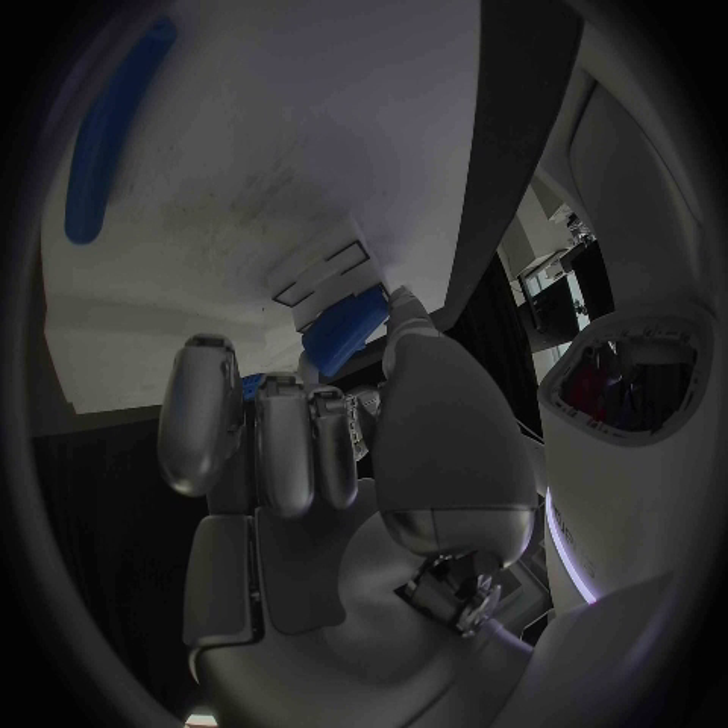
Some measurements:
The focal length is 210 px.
[request] Which is farther out, the spot at (323, 140) or the spot at (475, 219)?
[reply] the spot at (475, 219)
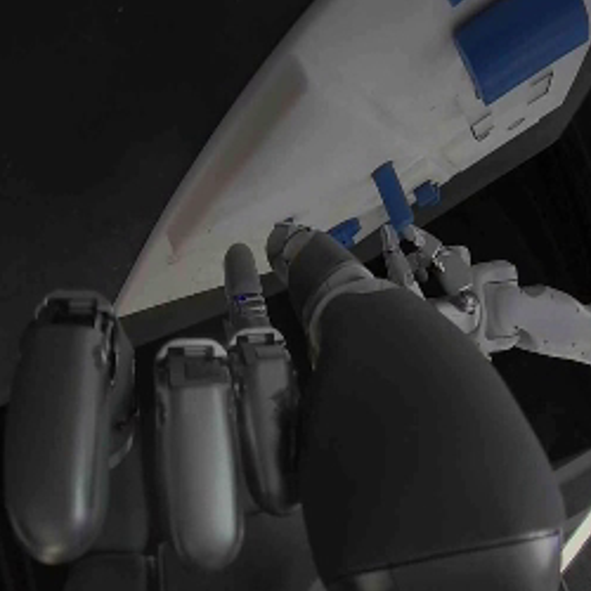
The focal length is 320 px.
[request] Which is farther out, the spot at (199, 60) or the spot at (400, 213)?
[reply] the spot at (400, 213)
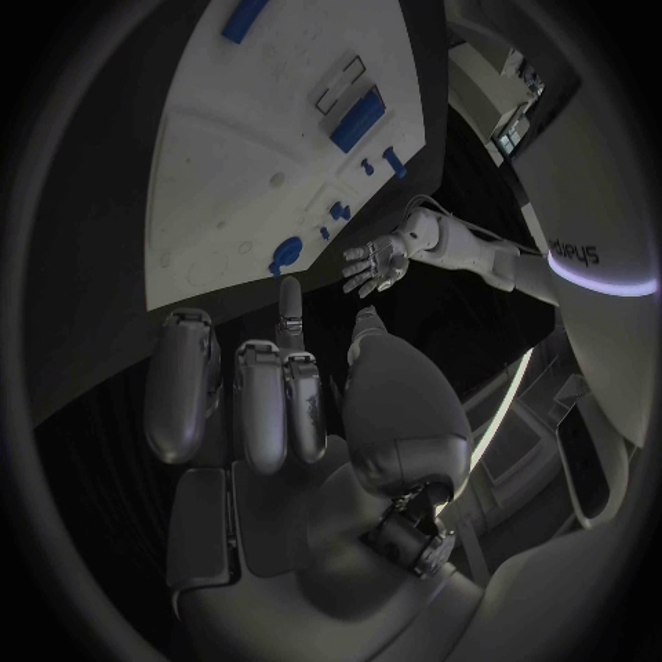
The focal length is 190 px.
[request] Which is farther out, the spot at (200, 298) or the spot at (459, 191)?
[reply] the spot at (459, 191)
